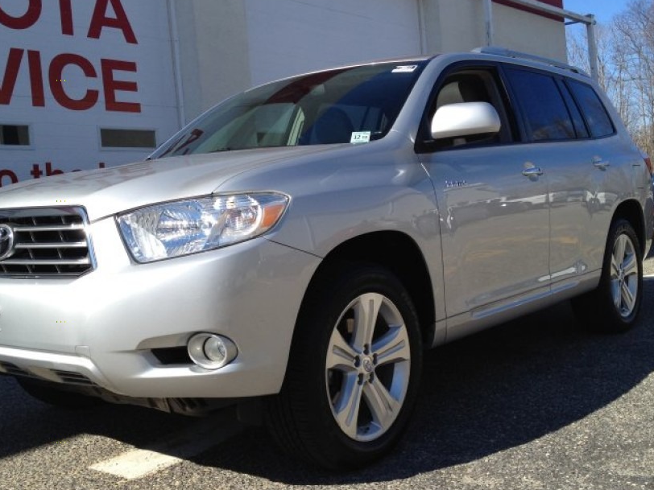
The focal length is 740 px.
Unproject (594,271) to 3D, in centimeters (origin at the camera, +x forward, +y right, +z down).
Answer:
(469, 167, 16)

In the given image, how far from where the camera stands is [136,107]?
26.4 ft

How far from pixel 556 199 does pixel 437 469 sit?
189 centimetres

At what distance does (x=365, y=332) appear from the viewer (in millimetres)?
2957

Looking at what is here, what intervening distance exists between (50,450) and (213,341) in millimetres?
1375

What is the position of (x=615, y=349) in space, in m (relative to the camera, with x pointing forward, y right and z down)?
(4.70, 1.80, 0.65)

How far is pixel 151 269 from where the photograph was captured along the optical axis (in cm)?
250

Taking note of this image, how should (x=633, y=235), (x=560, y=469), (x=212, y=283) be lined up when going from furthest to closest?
1. (x=633, y=235)
2. (x=560, y=469)
3. (x=212, y=283)

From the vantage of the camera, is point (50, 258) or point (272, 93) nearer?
point (50, 258)

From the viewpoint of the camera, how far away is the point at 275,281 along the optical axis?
2.57m

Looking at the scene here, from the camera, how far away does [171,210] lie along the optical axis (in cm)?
258

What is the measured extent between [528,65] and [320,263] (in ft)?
8.19

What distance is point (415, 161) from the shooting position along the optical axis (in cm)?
331

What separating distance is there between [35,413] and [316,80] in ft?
7.75

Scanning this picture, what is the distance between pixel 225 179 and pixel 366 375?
957 millimetres

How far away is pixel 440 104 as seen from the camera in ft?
12.5

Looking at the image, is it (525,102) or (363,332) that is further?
(525,102)

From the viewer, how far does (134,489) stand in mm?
2870

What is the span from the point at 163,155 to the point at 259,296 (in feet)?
6.36

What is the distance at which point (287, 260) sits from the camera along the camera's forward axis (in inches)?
103

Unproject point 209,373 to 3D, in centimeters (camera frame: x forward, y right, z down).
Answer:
(251, -40, 43)

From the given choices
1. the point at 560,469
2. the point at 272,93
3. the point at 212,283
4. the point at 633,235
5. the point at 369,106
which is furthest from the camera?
the point at 633,235

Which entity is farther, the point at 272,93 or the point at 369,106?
the point at 272,93
